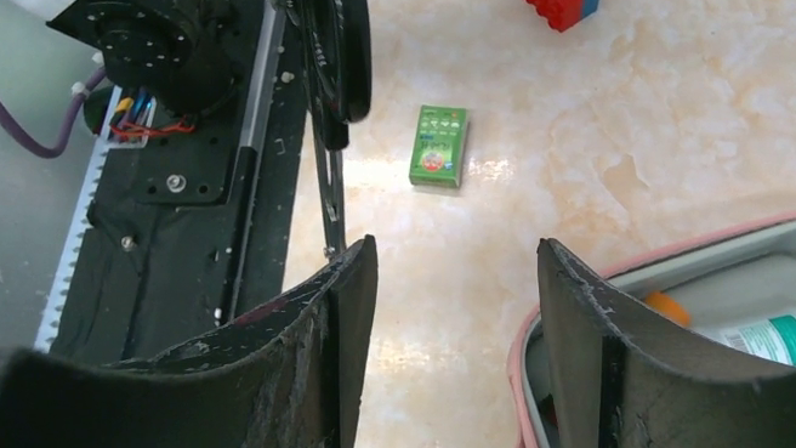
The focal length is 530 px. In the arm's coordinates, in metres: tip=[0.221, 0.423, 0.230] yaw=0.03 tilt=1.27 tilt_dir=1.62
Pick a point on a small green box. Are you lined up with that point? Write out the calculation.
Small green box: at (437, 163)
Spot straight below the gripper: (473, 339)
Offset right in the image ≈ -0.026 m
Offset up in the image ≈ 0.119 m
Image right, in the arm's axes = (cos(yaw), sin(yaw)) = (cos(0.03), sin(0.03)) = (1.000, 0.030)
Image up, in the arm's axes = (-sin(yaw), cos(yaw)) = (-0.030, 1.000)
Move = offset right × image right + offset up × image up = -0.026 × (1.000, 0.030) + 0.119 × (-0.030, 1.000) = (-0.030, 0.118) m
Target = tip + move = (0.221, 0.423) + (-0.030, 0.118) = (0.191, 0.541) m
Distance to move = √((-0.030)² + 0.118²) = 0.122 m
Lined up (within 0.02 m)? 0.122 ≥ 0.02, so no
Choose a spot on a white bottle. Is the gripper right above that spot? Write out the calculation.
White bottle: at (794, 336)
Spot straight below the gripper: (473, 339)
Offset right in the image ≈ 0.179 m
Offset up in the image ≈ -0.005 m
Image right, in the arm's axes = (cos(yaw), sin(yaw)) = (cos(0.03), sin(0.03)) = (1.000, 0.030)
Image up, in the arm's axes = (-sin(yaw), cos(yaw)) = (-0.030, 1.000)
Move = offset right × image right + offset up × image up = 0.179 × (1.000, 0.030) + (-0.005) × (-0.030, 1.000) = (0.179, 0.000) m
Target = tip + move = (0.221, 0.423) + (0.179, 0.000) = (0.400, 0.423) m
Distance to move = √(0.179² + 0.000²) = 0.179 m
Lined up (within 0.02 m)? 0.179 ≥ 0.02, so no
